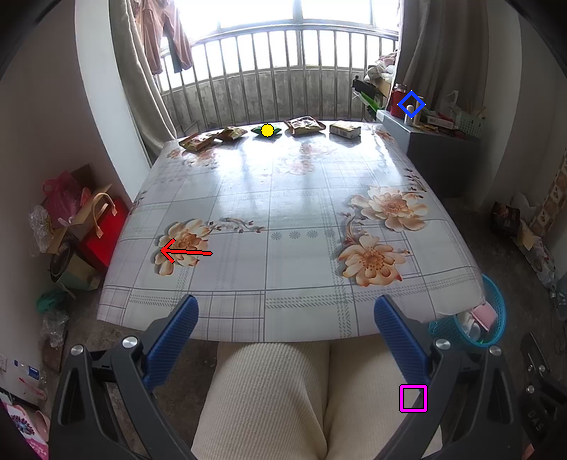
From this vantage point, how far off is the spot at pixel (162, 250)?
around 30.4 centimeters
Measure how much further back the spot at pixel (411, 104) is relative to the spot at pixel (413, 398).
around 69.5 centimeters
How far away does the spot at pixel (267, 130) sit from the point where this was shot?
around 55.0 centimeters
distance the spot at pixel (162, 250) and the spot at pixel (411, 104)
around 126.2 centimeters
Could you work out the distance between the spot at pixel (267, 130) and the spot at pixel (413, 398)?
around 64.3 centimeters
